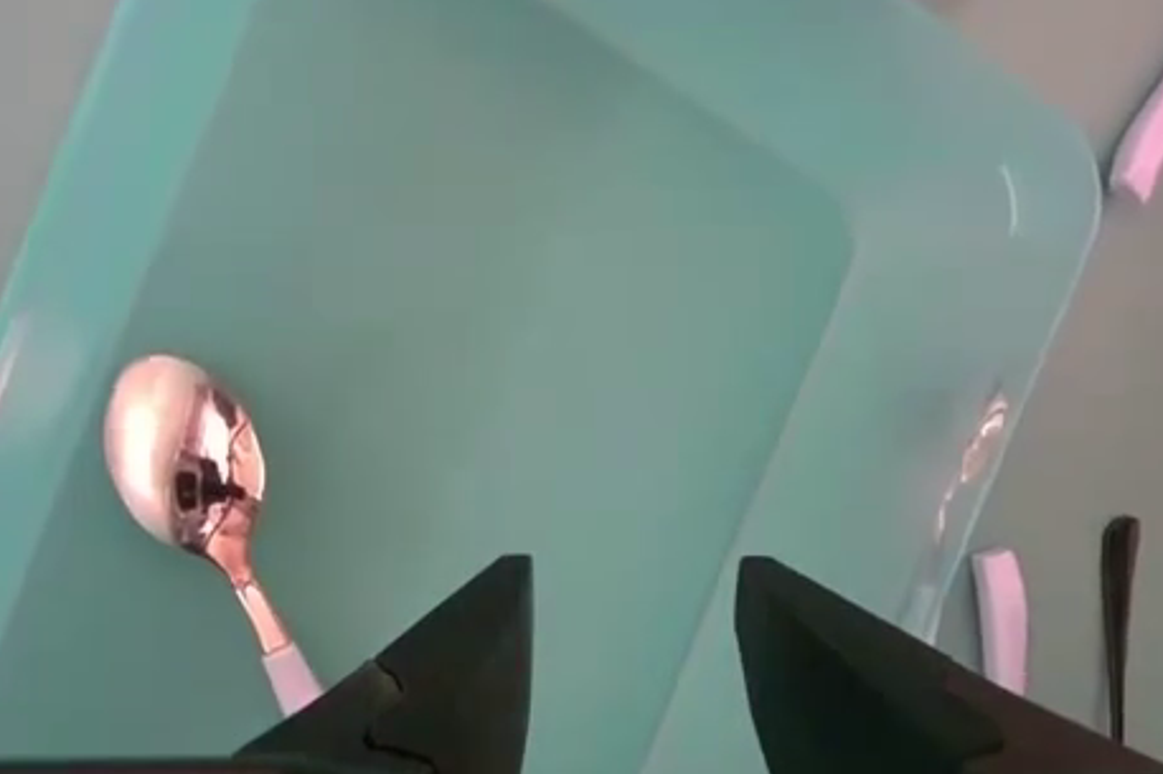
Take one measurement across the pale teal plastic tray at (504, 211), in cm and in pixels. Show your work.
Physical size ~ 27.6 cm
Opposite edges: (27, 238), (945, 602)
Size in the image = sqrt((945 - 27)**2 + (602 - 238)**2) = 988 px
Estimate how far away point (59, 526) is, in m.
0.17
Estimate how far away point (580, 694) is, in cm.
22.8
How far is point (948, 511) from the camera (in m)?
0.27
